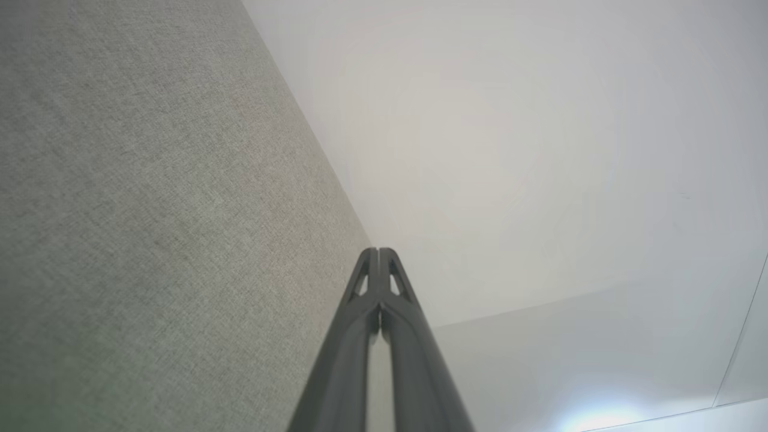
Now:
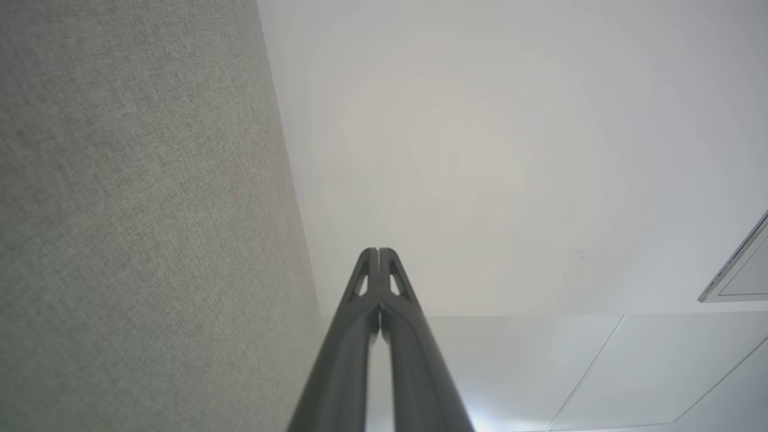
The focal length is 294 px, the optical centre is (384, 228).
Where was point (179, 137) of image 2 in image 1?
[254, 207]
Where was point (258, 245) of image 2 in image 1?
[339, 275]
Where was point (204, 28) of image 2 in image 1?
[246, 117]
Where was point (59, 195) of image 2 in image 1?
[188, 277]
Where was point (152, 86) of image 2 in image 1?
[225, 177]
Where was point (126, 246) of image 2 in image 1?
[241, 302]
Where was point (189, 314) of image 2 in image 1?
[300, 345]
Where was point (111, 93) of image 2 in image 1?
[200, 194]
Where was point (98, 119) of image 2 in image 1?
[197, 215]
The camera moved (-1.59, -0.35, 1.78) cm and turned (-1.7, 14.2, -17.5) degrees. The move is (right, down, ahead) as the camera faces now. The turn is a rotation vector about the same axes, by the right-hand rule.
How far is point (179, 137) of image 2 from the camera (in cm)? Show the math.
Same point in image 1: (254, 207)
Lens distortion: small
With the camera's turn undone = (254, 207) rotated by (1.7, -14.2, 17.5) degrees = (171, 138)
Shift in x = 171 - 179 = -8 px, too small to triangulate
Estimated depth ≈ 18.5 cm
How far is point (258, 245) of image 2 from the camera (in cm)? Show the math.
Same point in image 1: (339, 275)
Lens distortion: small
With the camera's turn undone = (339, 275) rotated by (1.7, -14.2, 17.5) degrees = (249, 241)
Shift in x = 249 - 258 = -9 px, too small to triangulate
Estimated depth ≈ 30.2 cm
